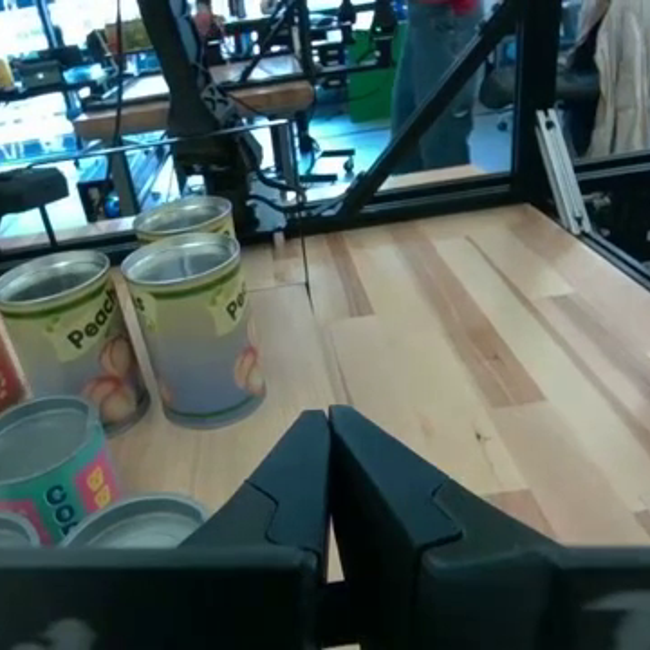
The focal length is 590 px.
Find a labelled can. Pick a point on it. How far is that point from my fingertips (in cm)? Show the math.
Where the fingertips would meet: pixel (323, 433), depth ≈ 11.0 cm
Labelled can: pixel (181, 271), depth ≈ 32.7 cm
Forward = object depth − fingertip depth = 32.7 − 11.0 = 21.7 cm
Right of the fingertips ≈ -5.9 cm
Down from the fingertips ≈ -5.2 cm
Straight-line distance = √(forward² + right² + down²) = √(21.7² + (-5.9)² + (-5.2)²) = 23.1 cm
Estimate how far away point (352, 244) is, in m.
0.680
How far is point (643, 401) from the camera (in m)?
0.384
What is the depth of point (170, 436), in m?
0.353
